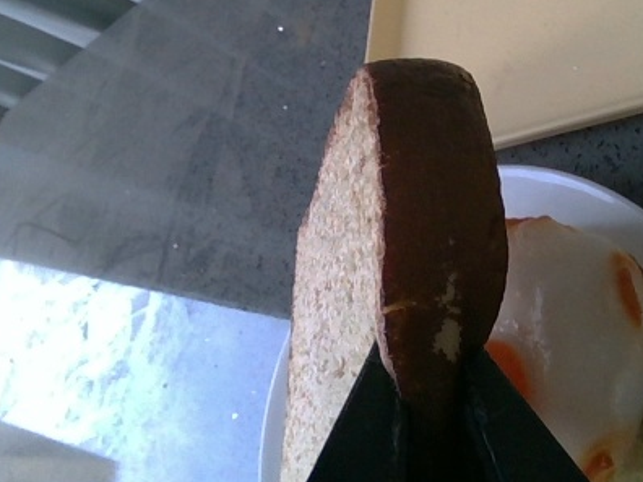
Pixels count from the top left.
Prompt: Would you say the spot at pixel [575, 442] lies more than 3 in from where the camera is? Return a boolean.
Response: True

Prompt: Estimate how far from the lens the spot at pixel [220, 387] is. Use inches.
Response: 15.4 in.

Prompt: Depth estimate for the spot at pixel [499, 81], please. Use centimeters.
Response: 26.6 cm.

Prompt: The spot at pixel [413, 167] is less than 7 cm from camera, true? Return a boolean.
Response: False

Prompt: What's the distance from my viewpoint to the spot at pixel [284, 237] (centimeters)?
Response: 37.5 cm.

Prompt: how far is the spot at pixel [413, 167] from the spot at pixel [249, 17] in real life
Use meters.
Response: 0.433 m.

